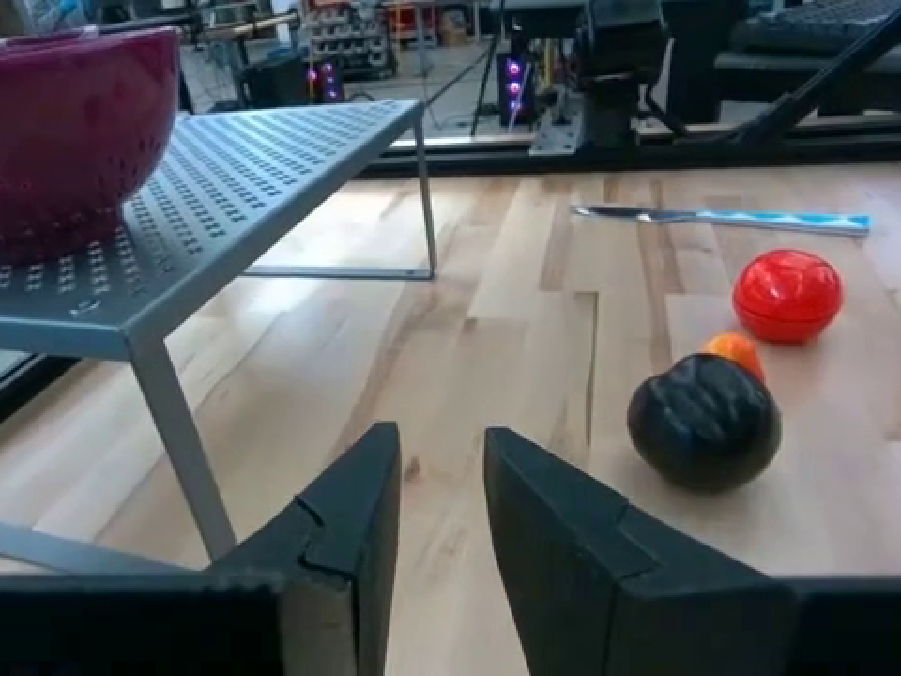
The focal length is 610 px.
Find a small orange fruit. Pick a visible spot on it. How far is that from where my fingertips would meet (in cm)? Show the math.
Where the fingertips would meet: pixel (442, 450), depth: about 11.0 cm
Small orange fruit: pixel (729, 340), depth: about 31.3 cm
Ahead = object depth - fingertip depth = 31.3 - 11.0 = 20.3 cm
Right of the fingertips: about 16.7 cm
Down from the fingertips: about -2.1 cm
Distance = sqrt(ahead^2 + right^2 + down^2) = sqrt(20.3^2 + 16.7^2 + (-2.1)^2) = 26.4 cm
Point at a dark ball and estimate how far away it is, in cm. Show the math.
Position in the image: (704, 415)
Edge pixels: (647, 460), (767, 390)
Apparent size = sqrt((767 - 647)^2 + (460 - 390)^2) = 139 px
Physical size: about 5.5 cm
Distance = focal length * physical size / apparent size = 610 * 5.5 / 139 = 24.1 cm
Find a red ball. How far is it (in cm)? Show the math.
Position in the image: (787, 297)
Edge pixels: (787, 250), (787, 342)
Apparent size = 342 - 250 = 92 px
Physical size: about 5.3 cm
Distance = focal length * physical size / apparent size = 610 * 5.3 / 92 = 35.1 cm
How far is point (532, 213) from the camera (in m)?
0.579
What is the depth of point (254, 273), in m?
0.543
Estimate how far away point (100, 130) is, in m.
0.204
